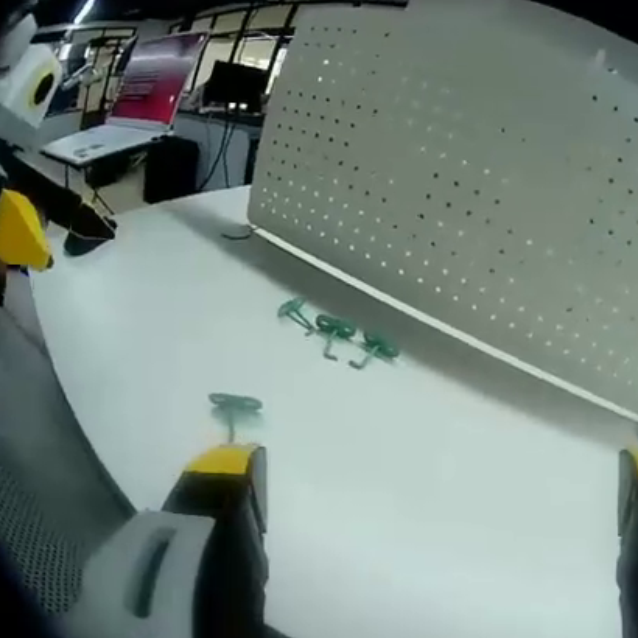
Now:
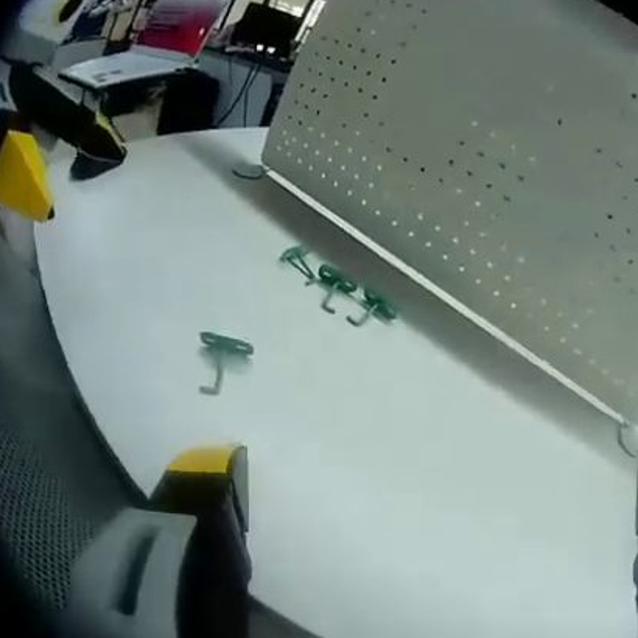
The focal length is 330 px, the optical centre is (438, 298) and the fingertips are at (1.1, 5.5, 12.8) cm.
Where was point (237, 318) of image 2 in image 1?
[243, 375]
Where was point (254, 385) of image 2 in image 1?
[267, 437]
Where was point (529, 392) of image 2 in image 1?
[541, 408]
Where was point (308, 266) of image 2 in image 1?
[306, 318]
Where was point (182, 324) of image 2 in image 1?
[191, 387]
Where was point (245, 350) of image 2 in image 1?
[254, 406]
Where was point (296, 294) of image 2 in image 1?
[298, 346]
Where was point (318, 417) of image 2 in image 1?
[332, 461]
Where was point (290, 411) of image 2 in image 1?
[304, 458]
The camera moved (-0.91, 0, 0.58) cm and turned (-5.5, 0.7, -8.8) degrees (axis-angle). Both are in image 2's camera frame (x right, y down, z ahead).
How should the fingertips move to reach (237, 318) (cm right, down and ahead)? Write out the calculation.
Match in image 1: (243, 375)
Lens distortion: too large to triangulate
Depth by eye ≈ 24.2 cm
Right of the camera ≈ -17.1 cm
Down from the camera ≈ 1.7 cm
From the fingertips = (right, down, depth) − fingertips = (-17.1, 1.7, 24.2) − (1.1, 5.5, 12.8) = (-18.2, -3.8, 11.4) cm
Would closing now pinch that exact spot? no
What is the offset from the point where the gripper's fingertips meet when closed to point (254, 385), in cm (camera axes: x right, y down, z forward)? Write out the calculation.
Match in image 1: (267, 437)
Lens distortion: too large to triangulate
Depth by eye ≈ 20.9 cm
Right of the camera ≈ -13.5 cm
Down from the camera ≈ 6.4 cm
From the fingertips = (right, down, depth) − fingertips = (-13.5, 6.4, 20.9) − (1.1, 5.5, 12.8) = (-14.6, 0.9, 8.1) cm
Would closing now pinch that exact spot? no
